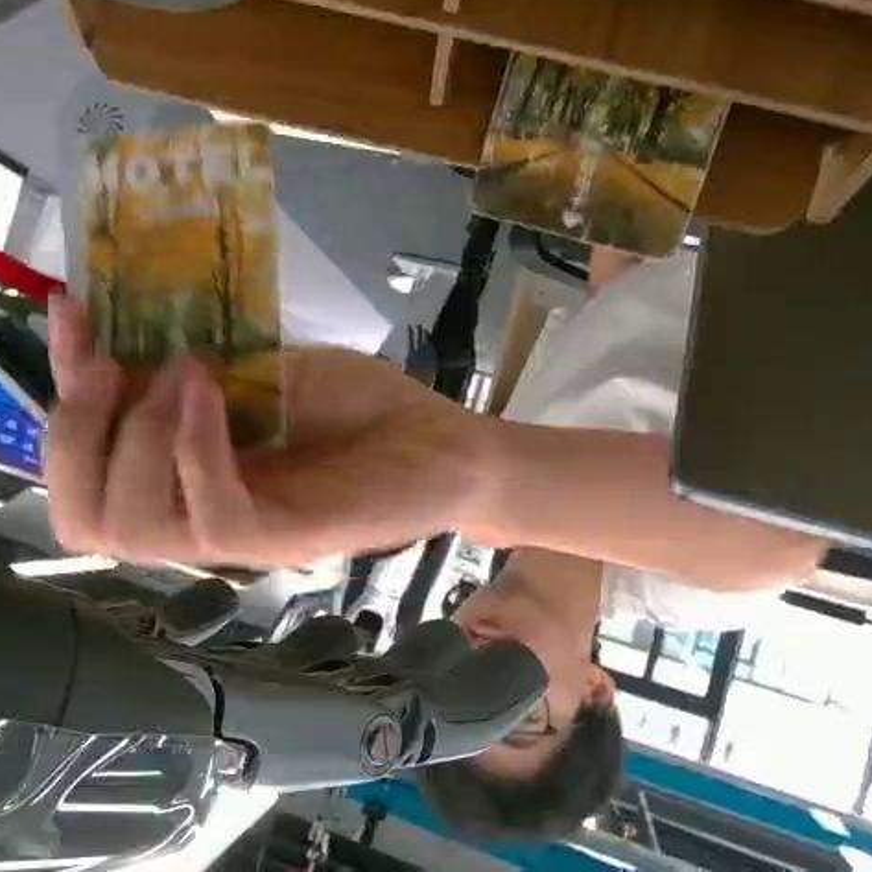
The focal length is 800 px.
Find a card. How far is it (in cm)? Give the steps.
Pixel: (601, 139)
Edges: (489, 130), (702, 183)
Size in the image = sqrt((702 - 489)**2 + (183 - 130)**2) = 219 px
Actual size ~ 5.3 cm
Distance from the camera = focal length * actual size / size in the image = 800 * 5.3 / 219 = 19.4 cm
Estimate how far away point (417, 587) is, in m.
2.012
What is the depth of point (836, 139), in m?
0.197
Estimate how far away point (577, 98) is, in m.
0.194
